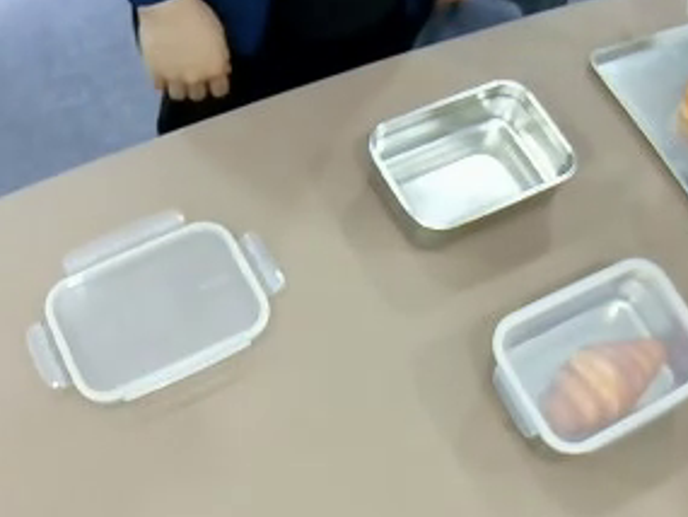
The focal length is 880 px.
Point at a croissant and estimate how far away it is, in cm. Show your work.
Pixel: (604, 380)
Edges: (575, 353), (632, 410)
Apparent size = sqrt((632 - 575)^2 + (410 - 353)^2) = 81 px
Physical size: about 7.0 cm
Distance from the camera = focal length * physical size / apparent size = 880 * 7.0 / 81 = 76.0 cm
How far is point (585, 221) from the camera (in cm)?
83.8
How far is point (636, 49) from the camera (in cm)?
93.1
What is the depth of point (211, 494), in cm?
72.2
